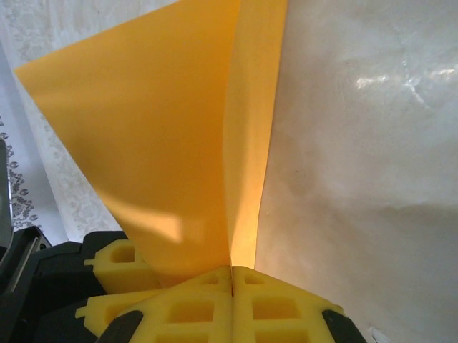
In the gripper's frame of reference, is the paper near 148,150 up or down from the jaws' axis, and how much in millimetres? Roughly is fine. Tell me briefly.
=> Looks like 40 millimetres up.
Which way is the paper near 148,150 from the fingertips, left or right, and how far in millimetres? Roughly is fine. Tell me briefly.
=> Should be 27 millimetres to the left.
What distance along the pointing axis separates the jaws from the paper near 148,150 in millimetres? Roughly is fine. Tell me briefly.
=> Still 17 millimetres.
